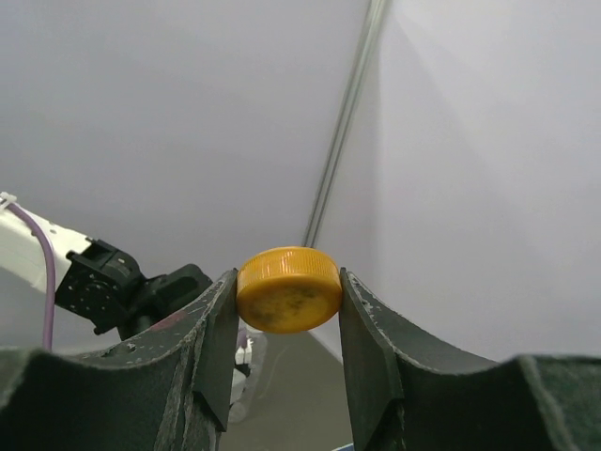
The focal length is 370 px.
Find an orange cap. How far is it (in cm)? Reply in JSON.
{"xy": [288, 286], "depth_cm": 11.8}
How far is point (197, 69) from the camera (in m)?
0.752
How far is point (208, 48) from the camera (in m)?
0.750
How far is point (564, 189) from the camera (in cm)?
62.7
